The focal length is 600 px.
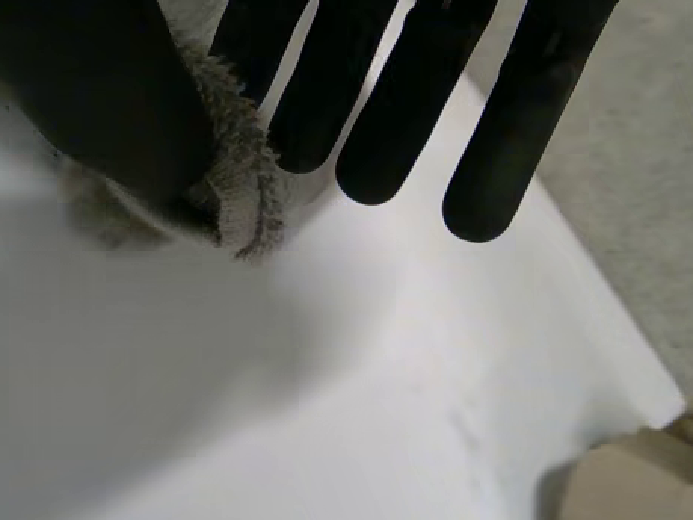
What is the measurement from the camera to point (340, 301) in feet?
0.724

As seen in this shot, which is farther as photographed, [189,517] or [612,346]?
[612,346]

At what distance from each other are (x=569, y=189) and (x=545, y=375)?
0.983 ft

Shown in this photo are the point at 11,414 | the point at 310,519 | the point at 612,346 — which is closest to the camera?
the point at 11,414

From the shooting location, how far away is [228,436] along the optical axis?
0.506ft

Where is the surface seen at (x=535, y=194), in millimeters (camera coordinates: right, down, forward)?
(168, -60, 548)

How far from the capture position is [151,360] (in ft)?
0.482

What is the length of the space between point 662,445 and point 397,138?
22.7 centimetres

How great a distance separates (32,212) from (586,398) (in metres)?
0.314

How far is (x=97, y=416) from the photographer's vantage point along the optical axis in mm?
131

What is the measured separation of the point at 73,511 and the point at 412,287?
176 mm

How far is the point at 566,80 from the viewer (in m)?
0.126

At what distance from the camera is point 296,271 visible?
8.30 inches

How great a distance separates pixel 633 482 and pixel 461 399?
67 millimetres

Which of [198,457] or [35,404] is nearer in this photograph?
[35,404]

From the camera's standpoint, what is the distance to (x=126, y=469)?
5.12 inches

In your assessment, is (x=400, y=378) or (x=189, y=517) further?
(x=400, y=378)

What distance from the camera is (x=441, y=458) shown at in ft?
0.713

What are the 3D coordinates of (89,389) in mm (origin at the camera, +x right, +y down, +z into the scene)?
(-58, 29, 132)

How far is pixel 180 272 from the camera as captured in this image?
166 mm

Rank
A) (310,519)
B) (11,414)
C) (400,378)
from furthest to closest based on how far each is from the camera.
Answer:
1. (400,378)
2. (310,519)
3. (11,414)

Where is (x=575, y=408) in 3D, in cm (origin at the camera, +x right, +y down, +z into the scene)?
(12.1, 7.8, 33.2)

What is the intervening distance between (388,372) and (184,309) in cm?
8.8
